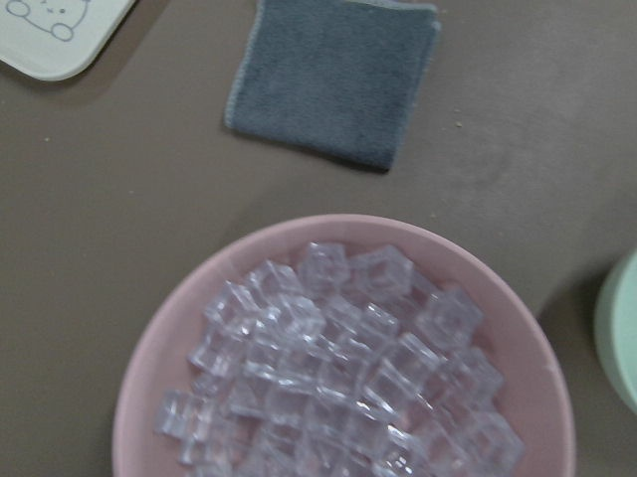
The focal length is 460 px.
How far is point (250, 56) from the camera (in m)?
0.329
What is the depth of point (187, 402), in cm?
23.9
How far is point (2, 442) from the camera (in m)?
0.297
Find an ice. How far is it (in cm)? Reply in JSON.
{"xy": [323, 268], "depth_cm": 24.6}
